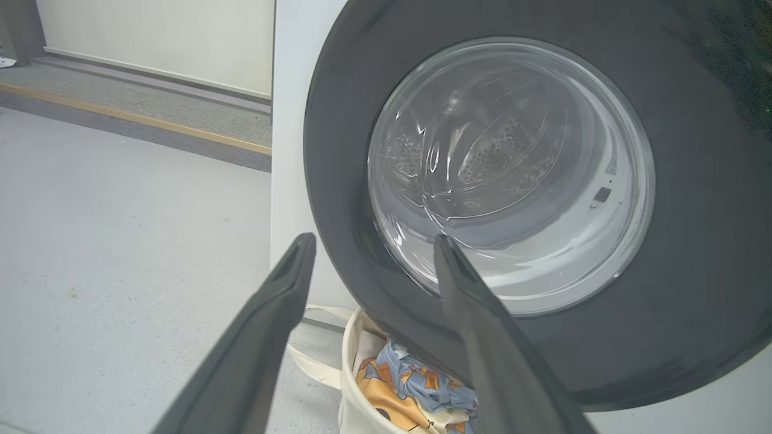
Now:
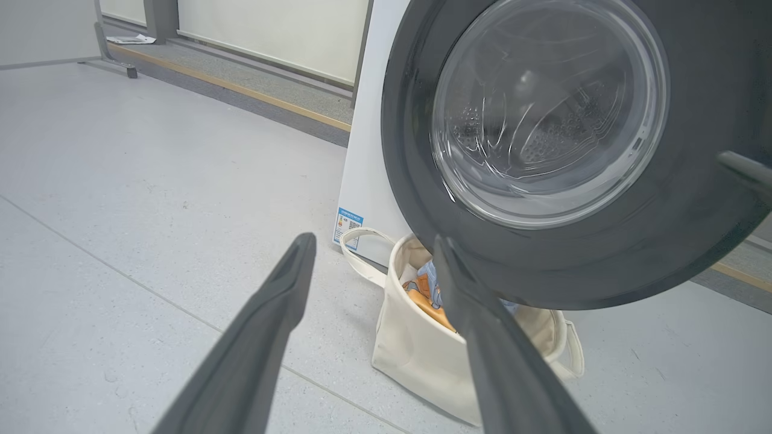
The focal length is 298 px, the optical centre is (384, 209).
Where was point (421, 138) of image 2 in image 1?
[360, 201]
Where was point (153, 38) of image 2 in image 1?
[13, 60]
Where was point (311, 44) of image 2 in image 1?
[215, 56]
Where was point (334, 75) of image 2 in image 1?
[247, 89]
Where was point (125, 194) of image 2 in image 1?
out of view
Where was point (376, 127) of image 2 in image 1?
[303, 189]
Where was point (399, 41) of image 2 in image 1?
[317, 95]
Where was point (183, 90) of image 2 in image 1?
[60, 122]
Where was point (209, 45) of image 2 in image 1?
[87, 62]
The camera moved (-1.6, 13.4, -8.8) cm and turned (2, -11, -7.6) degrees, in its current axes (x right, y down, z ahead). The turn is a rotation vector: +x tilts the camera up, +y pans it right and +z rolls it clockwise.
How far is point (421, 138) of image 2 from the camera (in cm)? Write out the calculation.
Same point in image 1: (360, 201)
Lens distortion: small
With the camera's turn undone = (360, 201) rotated by (-2, 11, 7.6) degrees = (418, 212)
Disparity in y = 212 - 138 = 74 px
Pixels from centre = 212 - 209 = 3 px
Depth = (focal length × move down - pixels from centre × move ahead) / disparity = (298 × 13.4 - 3 × (-8.8)) / 74 = (3993.2 - (-26.4)) / 74 = 4019.6 / 74 = 54.3 cm
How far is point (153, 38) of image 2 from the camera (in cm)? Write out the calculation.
Same point in image 1: (13, 60)
Lens distortion: too large to triangulate
Depth by eye ≈ 154.9 cm
